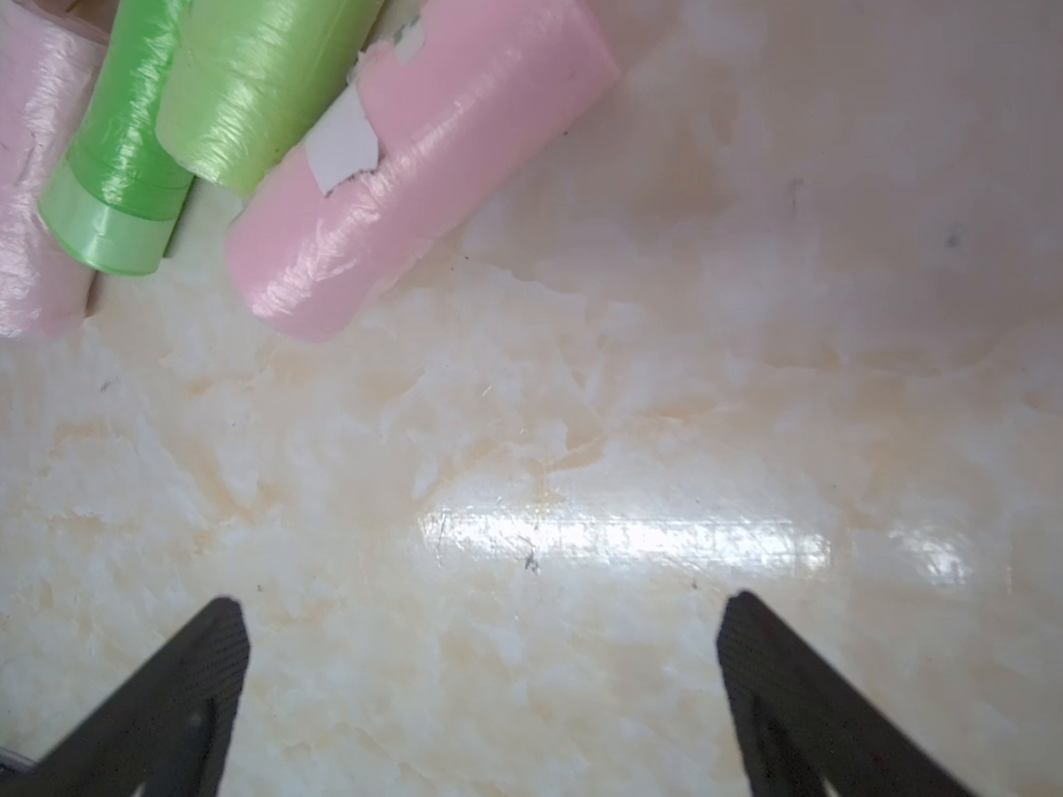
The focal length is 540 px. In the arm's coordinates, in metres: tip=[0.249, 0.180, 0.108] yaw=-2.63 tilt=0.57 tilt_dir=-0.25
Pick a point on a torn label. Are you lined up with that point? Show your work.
Torn label: at (345, 146)
Spot straight below the gripper: (596, 456)
Gap right in the picture: about -0.061 m
Gap up in the picture: about 0.090 m
Picture right, in the arm's axes = (cos(yaw), sin(yaw)) = (cos(-2.63), sin(-2.63)) = (-0.872, -0.490)
Picture up, in the arm's axes = (-sin(yaw), cos(yaw)) = (0.490, -0.872)
Move = gap right * picture right + gap up * picture up = -0.061 * (-0.872, -0.490) + 0.090 * (0.490, -0.872) = (0.097, -0.049) m
New position = tip + move = (0.249, 0.180) + (0.097, -0.049) = (0.346, 0.131) m
Length of the move = sqrt(0.097^2 + (-0.049)^2) = 0.109 m
Lined up (within 0.02 m)? 0.109 >= 0.02, so no
